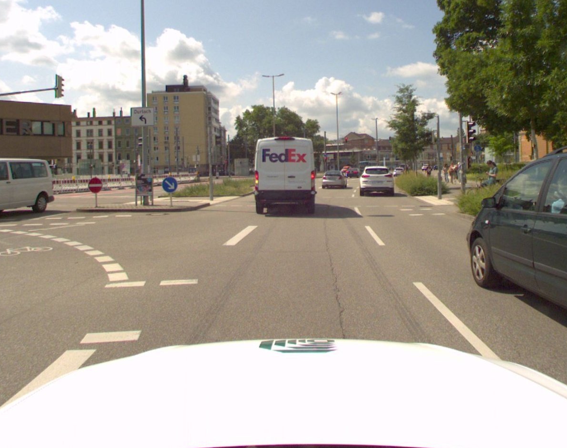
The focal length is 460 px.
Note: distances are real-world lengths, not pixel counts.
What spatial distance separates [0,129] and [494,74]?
39485 millimetres

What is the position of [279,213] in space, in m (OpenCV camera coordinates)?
(-0.13, -0.42, 15.98)

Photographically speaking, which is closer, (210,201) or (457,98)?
(210,201)

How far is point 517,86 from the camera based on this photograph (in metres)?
10.6

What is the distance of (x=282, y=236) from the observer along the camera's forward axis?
10380mm

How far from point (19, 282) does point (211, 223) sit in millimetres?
6869

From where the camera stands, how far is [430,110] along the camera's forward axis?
28775 millimetres

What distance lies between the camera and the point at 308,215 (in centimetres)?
1503

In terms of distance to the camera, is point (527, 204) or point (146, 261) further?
point (146, 261)

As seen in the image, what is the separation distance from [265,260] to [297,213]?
812cm

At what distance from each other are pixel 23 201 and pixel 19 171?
1024 millimetres

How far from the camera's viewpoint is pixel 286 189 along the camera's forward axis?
1443 centimetres

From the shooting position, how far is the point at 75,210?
18038 mm

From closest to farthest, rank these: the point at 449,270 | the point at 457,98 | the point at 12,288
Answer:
the point at 12,288 → the point at 449,270 → the point at 457,98

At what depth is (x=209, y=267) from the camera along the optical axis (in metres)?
7.33

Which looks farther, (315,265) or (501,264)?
(315,265)

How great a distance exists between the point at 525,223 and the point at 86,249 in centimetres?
762

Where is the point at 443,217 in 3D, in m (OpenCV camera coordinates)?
(4.82, -0.24, 13.93)

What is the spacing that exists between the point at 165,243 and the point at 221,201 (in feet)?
39.9

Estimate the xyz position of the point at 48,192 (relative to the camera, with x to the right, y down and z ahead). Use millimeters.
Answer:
(-8809, -1222, 17461)

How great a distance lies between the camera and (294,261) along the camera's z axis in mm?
7697

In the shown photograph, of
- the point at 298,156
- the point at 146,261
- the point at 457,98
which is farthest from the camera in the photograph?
the point at 457,98

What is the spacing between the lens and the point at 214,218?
1438 cm
